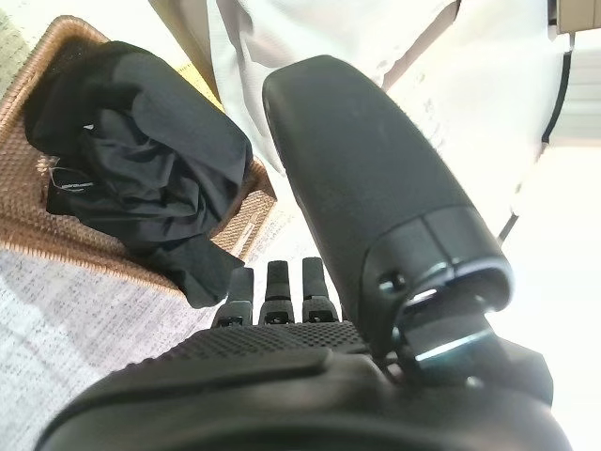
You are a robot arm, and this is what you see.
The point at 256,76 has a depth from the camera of fifty-one centimetres.
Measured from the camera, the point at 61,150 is forty-four centimetres away.
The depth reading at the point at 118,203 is forty-eight centimetres.
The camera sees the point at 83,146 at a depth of forty-three centimetres.
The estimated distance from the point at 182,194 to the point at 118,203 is ten centimetres.
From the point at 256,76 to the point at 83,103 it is twenty-seven centimetres.
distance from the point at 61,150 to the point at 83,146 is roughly four centimetres
